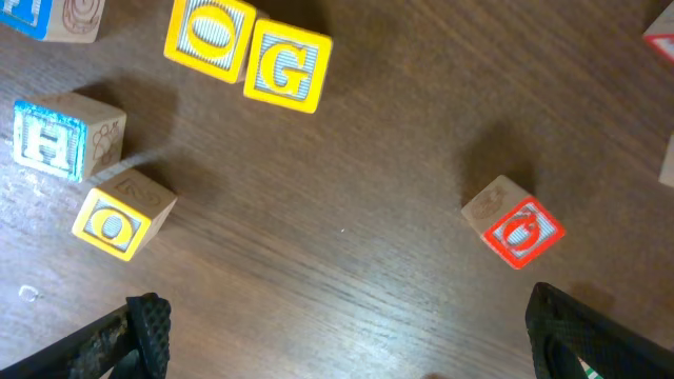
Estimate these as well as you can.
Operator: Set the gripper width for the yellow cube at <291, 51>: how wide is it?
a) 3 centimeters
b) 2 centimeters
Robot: a
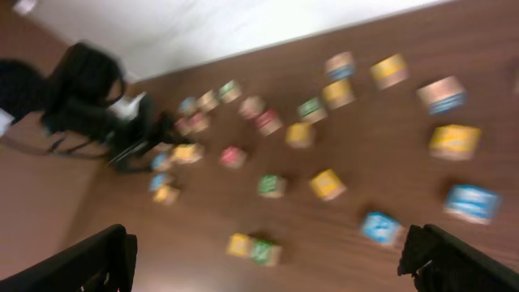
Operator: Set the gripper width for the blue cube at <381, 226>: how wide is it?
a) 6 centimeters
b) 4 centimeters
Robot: b
